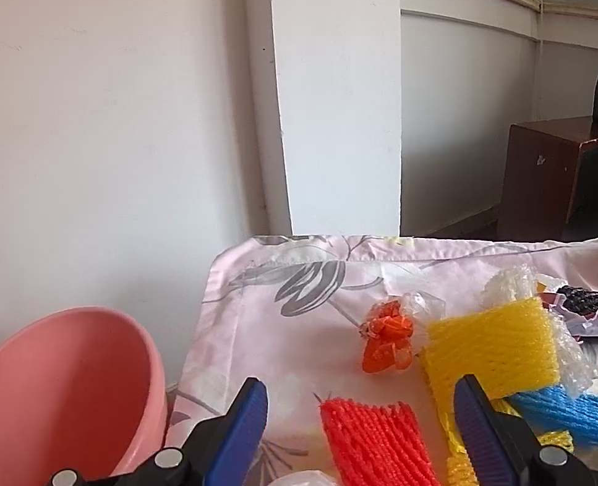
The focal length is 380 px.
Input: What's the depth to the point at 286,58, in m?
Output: approximately 0.559 m
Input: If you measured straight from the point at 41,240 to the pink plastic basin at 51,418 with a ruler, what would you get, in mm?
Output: approximately 361 mm
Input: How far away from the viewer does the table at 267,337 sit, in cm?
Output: approximately 30.4 cm
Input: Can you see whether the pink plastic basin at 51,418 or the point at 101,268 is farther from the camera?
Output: the point at 101,268
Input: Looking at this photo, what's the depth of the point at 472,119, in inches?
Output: approximately 47.0 in
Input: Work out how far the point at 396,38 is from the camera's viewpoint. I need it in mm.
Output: approximately 642 mm
